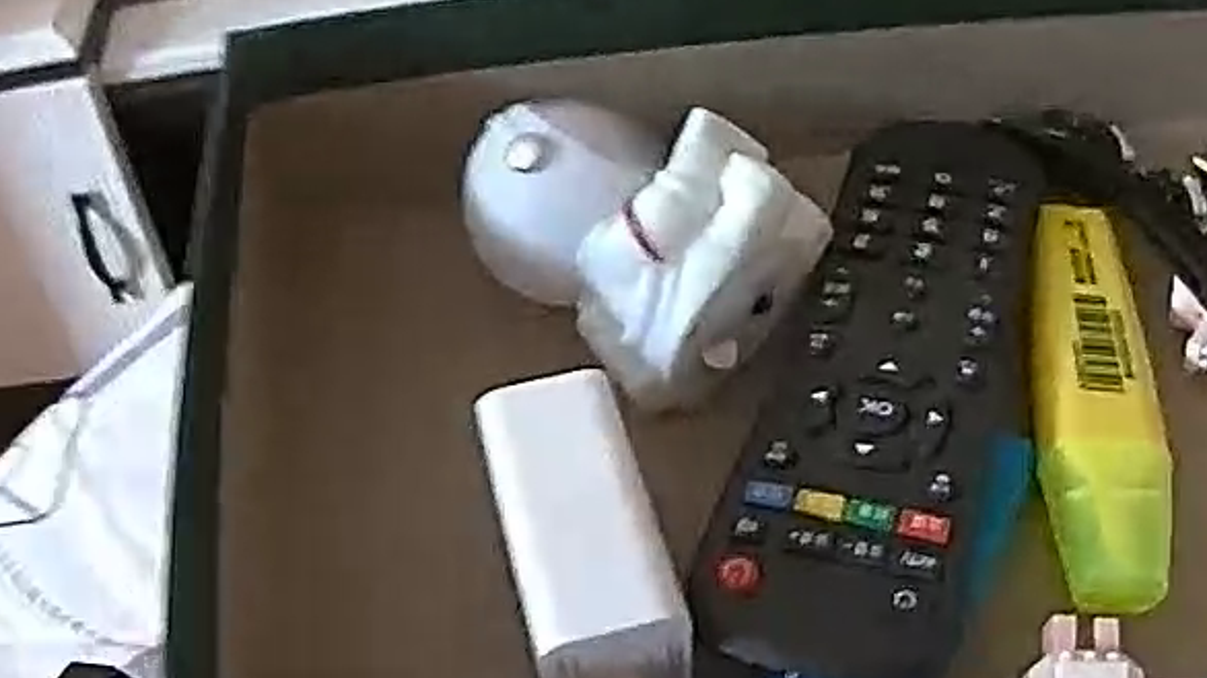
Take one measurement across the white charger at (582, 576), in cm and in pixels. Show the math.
True size: about 2.4 cm
Endpoints: (516, 595), (671, 552)
Size in pixels = sqrt((671 - 516)^2 + (595 - 552)^2) = 161 px
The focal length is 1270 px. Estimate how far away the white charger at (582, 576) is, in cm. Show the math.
Distance = focal length * true size / size in pixels = 1270 * 2.4 / 161 = 18.9 cm
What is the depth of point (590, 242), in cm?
23.5
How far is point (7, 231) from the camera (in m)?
0.927
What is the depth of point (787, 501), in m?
0.208
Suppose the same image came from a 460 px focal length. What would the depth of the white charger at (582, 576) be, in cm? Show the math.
Distance = focal length * true size / size in pixels = 460 * 2.4 / 161 = 6.9 cm
